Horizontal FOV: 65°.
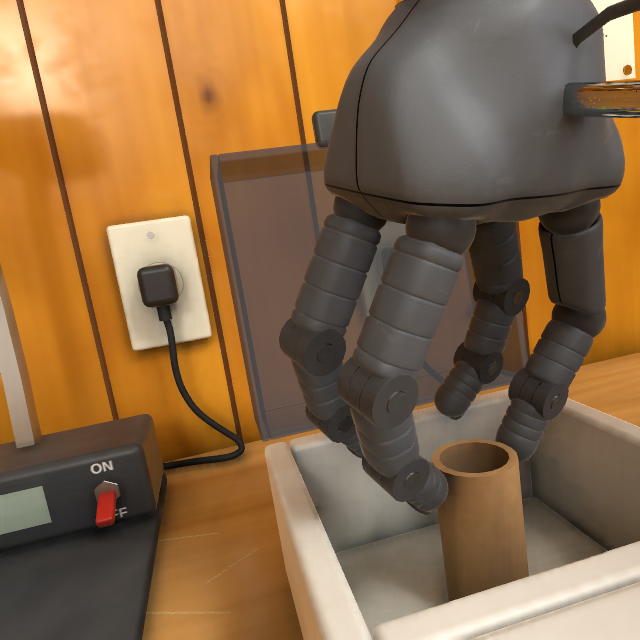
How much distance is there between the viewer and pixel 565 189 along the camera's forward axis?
0.142m

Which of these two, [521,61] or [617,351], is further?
[617,351]

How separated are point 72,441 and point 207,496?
0.099 m

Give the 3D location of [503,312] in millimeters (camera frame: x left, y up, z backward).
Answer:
(-81, 3, -221)

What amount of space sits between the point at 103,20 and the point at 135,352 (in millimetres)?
264

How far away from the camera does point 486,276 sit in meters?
0.214

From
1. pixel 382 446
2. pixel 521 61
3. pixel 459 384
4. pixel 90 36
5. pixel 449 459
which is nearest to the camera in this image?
pixel 521 61

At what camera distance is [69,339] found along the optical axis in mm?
418

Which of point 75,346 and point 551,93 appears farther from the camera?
point 75,346

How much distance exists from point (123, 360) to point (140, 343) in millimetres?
26

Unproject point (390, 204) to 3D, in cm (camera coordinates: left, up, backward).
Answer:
(-1.9, 3.2, -13.9)

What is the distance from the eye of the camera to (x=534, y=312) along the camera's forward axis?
0.512 m

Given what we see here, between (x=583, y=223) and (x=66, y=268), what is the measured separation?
1.252 ft

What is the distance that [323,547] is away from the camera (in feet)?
0.521

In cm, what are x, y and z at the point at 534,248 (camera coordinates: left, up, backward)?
(-21.4, 7.1, -50.3)

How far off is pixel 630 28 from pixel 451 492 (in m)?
0.532

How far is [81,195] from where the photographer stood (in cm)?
40.6

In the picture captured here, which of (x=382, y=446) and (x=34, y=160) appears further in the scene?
(x=34, y=160)

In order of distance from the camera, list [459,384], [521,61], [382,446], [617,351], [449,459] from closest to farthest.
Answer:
[521,61] → [382,446] → [449,459] → [459,384] → [617,351]

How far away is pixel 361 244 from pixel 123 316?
317 mm

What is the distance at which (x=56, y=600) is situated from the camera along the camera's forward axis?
25.5cm

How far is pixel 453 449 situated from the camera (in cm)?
20.6

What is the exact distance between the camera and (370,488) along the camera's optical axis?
25.0cm
